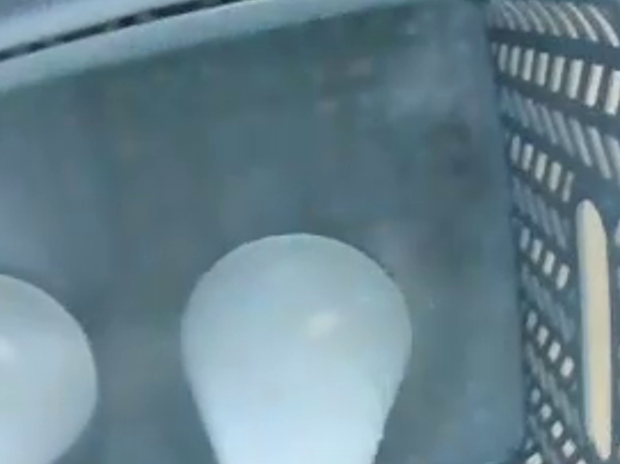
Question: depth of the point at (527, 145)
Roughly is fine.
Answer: 10 inches.

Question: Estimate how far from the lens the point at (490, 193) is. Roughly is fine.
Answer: 12 inches.

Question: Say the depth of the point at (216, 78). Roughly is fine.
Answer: 11 inches.

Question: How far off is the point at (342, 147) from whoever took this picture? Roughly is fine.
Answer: 12 inches.

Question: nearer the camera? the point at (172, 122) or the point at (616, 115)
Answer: The point at (616, 115).

